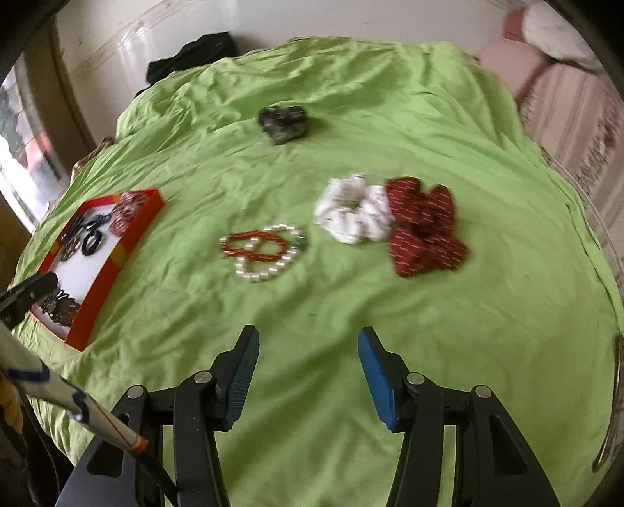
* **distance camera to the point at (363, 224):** 8.8 in
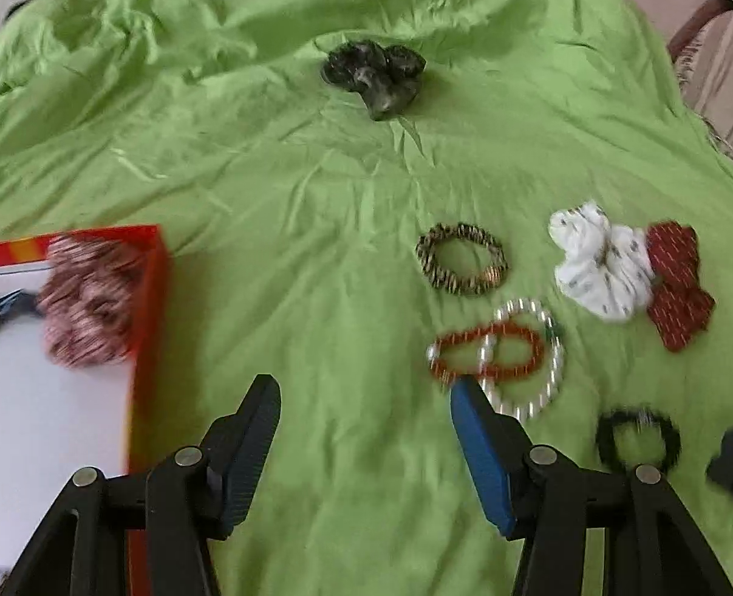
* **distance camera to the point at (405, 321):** 8.1 in
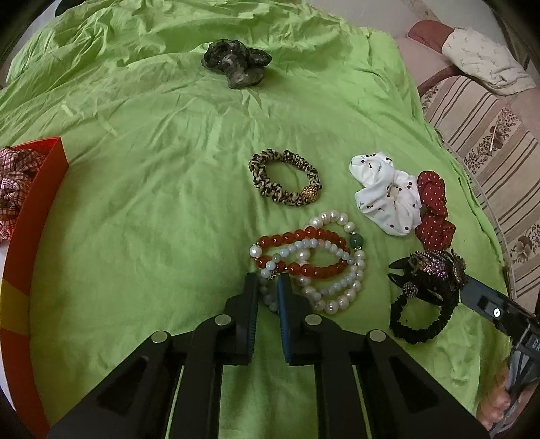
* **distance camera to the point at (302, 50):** 11.2 in
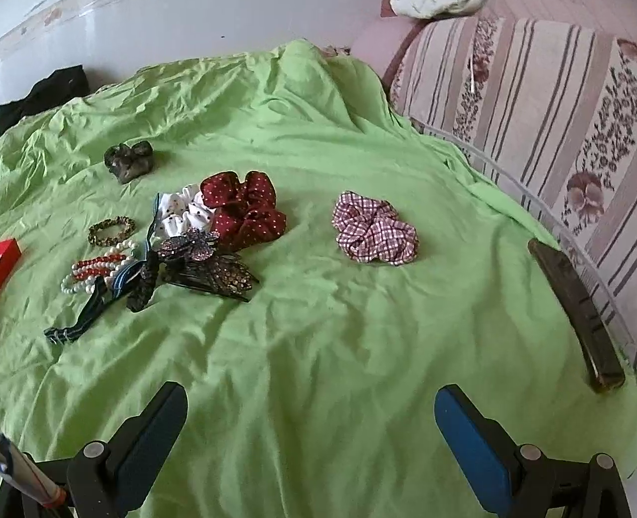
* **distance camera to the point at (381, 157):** 17.9 in
